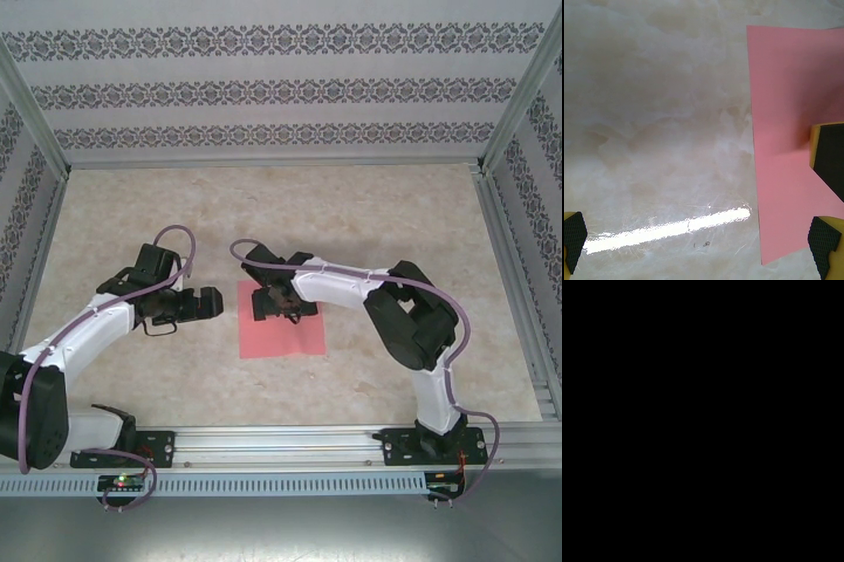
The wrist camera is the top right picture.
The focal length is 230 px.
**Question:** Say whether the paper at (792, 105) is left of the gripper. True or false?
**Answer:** false

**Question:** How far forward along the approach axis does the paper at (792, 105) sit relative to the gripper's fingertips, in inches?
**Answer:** 5

